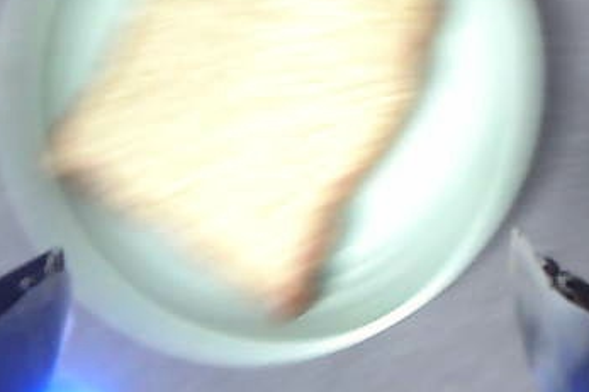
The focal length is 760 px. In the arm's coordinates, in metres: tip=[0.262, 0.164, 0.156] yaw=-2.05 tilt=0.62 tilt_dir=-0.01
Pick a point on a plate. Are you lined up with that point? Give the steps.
Plate: pixel (438, 196)
Going straight down, the gripper lands at: (414, 264)
Gap right in the image ≈ 0.008 m
Gap up in the image ≈ 0.024 m
Image right, in the arm's axes = (cos(yaw), sin(yaw)) = (cos(-2.05), sin(-2.05)) = (-0.461, -0.887)
Image up, in the arm's axes = (-sin(yaw), cos(yaw)) = (0.887, -0.461)
Move = gap right × image right + gap up × image up = 0.008 × (-0.461, -0.887) + 0.024 × (0.887, -0.461) = (0.018, -0.018) m
Goal = tip + move = (0.262, 0.164) + (0.018, -0.018) = (0.280, 0.146) m
Length of the move = √(0.018² + (-0.018)²) = 0.025 m
Lined up (within 0.02 m)? 0.025 ≥ 0.02, so no
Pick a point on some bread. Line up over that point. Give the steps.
Bread: pixel (257, 82)
Going straight down, the gripper lands at: (414, 264)
Gap right in the image ≈ -0.055 m
Gap up in the image ≈ 0.065 m
Image right, in the arm's axes = (cos(yaw), sin(yaw)) = (cos(-2.05), sin(-2.05)) = (-0.461, -0.887)
Image up, in the arm's axes = (-sin(yaw), cos(yaw)) = (0.887, -0.461)
Move = gap right × image right + gap up × image up = -0.055 × (-0.461, -0.887) + 0.065 × (0.887, -0.461) = (0.083, 0.019) m
Goal = tip + move = (0.262, 0.164) + (0.083, 0.019) = (0.345, 0.183) m
Length of the move = √(0.083² + 0.019²) = 0.085 m
Already lined up (within 0.02 m)? 0.085 ≥ 0.02, so no
